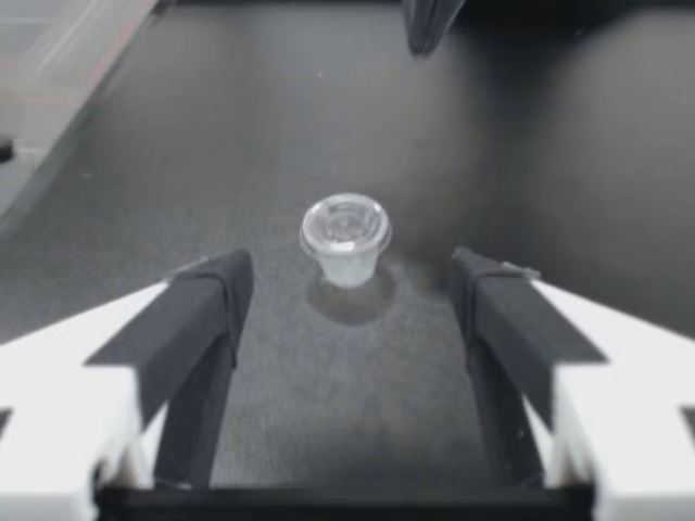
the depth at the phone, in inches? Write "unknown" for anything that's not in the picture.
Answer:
unknown
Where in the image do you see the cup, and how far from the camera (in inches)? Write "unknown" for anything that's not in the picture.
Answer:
(344, 233), 13.6 inches
